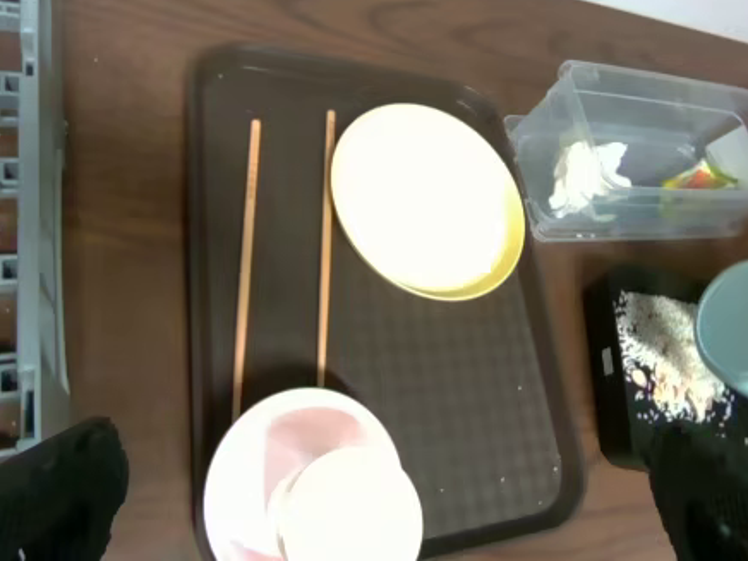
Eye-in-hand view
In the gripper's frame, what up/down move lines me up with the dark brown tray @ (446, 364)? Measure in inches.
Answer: 8.0 inches down
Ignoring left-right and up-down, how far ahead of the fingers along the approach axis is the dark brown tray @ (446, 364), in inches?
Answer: 11.4 inches
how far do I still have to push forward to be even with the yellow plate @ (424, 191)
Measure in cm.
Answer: 39.7 centimetres
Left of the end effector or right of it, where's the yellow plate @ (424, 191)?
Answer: right
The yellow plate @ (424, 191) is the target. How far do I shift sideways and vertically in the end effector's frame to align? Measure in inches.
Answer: 1.4 inches to the right / 3.8 inches down
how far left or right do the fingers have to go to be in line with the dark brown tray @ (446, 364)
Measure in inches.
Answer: 1.9 inches to the right
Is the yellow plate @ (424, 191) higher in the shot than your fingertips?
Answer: yes
